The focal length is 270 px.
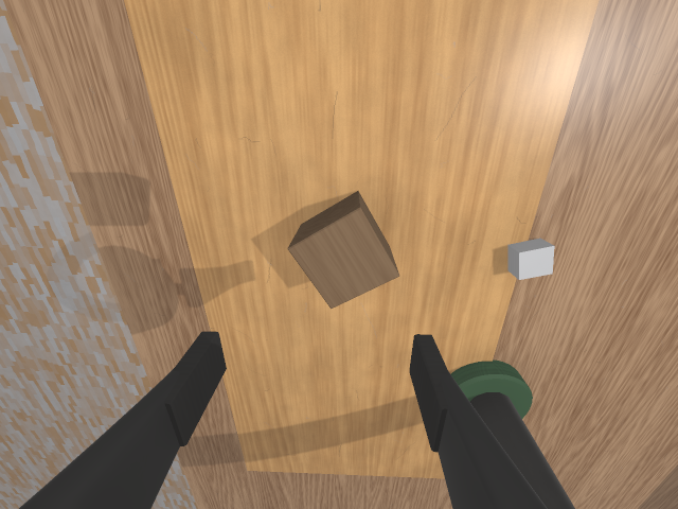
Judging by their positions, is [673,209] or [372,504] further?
[372,504]

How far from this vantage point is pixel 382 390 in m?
0.31

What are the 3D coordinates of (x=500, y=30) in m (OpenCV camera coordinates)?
(0.103, -0.143, 0.171)

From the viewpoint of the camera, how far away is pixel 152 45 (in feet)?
0.60

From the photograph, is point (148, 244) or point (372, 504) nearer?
point (148, 244)

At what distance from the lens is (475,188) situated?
21.2 cm

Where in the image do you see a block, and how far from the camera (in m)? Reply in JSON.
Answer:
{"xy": [530, 259], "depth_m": 0.216}

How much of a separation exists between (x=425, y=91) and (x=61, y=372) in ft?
8.09

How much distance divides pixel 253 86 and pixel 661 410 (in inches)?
21.07

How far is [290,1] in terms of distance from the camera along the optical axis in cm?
16.9

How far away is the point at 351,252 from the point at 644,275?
0.27m

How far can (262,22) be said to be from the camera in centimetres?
17.4

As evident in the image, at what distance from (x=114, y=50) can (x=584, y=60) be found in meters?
0.32

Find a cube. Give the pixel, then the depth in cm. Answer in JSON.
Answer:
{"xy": [343, 251], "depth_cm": 17.8}

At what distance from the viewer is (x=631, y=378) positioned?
287mm

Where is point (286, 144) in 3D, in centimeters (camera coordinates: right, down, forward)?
(-4.0, -8.4, 20.4)

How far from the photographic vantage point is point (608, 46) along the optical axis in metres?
0.17

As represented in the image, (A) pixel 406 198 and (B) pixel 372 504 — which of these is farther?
(B) pixel 372 504

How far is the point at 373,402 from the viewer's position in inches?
12.47
